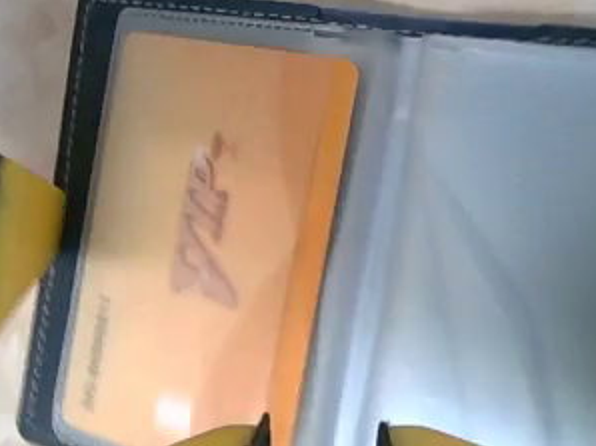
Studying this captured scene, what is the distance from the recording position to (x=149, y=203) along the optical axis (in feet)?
0.549

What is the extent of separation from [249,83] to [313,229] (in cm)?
3.2

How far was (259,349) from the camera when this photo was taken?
155mm

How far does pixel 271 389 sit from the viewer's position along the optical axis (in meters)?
0.154

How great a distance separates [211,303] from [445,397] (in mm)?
51

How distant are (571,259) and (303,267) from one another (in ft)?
0.161

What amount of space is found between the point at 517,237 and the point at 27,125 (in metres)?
0.138

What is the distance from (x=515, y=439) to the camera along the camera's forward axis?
12.9 cm

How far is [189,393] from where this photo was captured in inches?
6.43

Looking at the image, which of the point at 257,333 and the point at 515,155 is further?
the point at 257,333

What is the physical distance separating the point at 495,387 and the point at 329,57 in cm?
6.7

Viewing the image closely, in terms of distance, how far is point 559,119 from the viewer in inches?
5.16

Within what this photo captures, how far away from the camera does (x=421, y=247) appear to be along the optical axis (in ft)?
0.464

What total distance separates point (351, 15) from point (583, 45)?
4.6cm

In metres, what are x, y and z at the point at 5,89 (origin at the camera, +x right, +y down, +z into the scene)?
(-0.081, -0.037, 0.218)

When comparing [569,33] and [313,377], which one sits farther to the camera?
[313,377]

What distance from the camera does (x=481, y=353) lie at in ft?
0.439

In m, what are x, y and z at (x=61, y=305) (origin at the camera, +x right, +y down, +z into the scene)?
(-0.053, 0.018, 0.181)

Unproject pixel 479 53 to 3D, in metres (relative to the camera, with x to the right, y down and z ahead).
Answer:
(0.032, -0.031, 0.139)

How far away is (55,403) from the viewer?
0.183m
